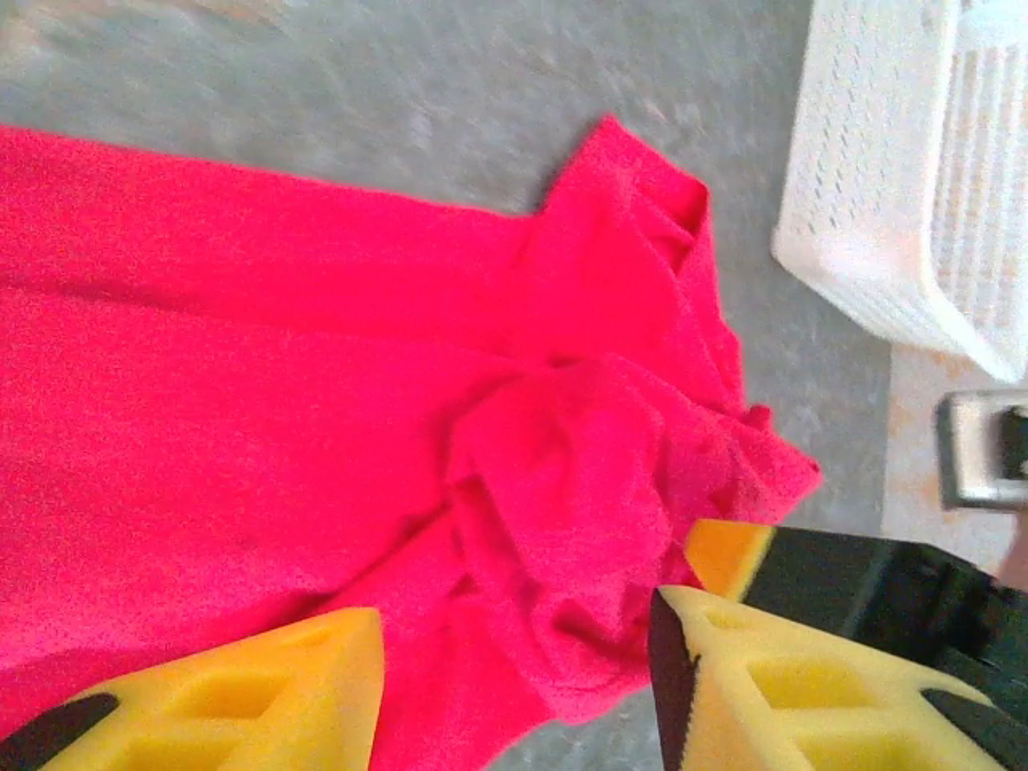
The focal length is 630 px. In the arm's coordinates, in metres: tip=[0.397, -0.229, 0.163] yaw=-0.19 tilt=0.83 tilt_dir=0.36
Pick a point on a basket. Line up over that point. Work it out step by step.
Basket: pixel (905, 217)
Going straight down, the gripper lands at: (229, 491)
Error right in the picture ≈ 0.332 m
Error up in the picture ≈ 0.110 m
Picture right, in the arm's axes = (cos(yaw), sin(yaw)) = (cos(-0.19), sin(-0.19)) = (0.982, -0.189)
Picture up, in the arm's axes = (-sin(yaw), cos(yaw)) = (0.189, 0.982)
Move = error right × picture right + error up × picture up = 0.332 × (0.982, -0.189) + 0.110 × (0.189, 0.982) = (0.347, 0.045) m
New position = tip + move = (0.397, -0.229) + (0.347, 0.045) = (0.744, -0.184) m
Distance to move = √(0.347² + 0.045²) = 0.350 m
Lined up already (within 0.02 m)? 0.350 ≥ 0.02, so no
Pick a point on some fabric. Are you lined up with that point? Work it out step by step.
Fabric: pixel (294, 400)
Going straight down, the gripper lands at: (229, 491)
Error right in the picture ≈ 0.023 m
Error up in the picture ≈ 0.025 m
Picture right, in the arm's axes = (cos(yaw), sin(yaw)) = (cos(-0.19), sin(-0.19)) = (0.982, -0.189)
Picture up, in the arm's axes = (-sin(yaw), cos(yaw)) = (0.189, 0.982)
Move = error right × picture right + error up × picture up = 0.023 × (0.982, -0.189) + 0.025 × (0.189, 0.982) = (0.027, 0.020) m
New position = tip + move = (0.397, -0.229) + (0.027, 0.020) = (0.424, -0.209) m
Distance to move = √(0.027² + 0.020²) = 0.034 m
Lined up (within 0.02 m)? 0.034 ≥ 0.02, so no
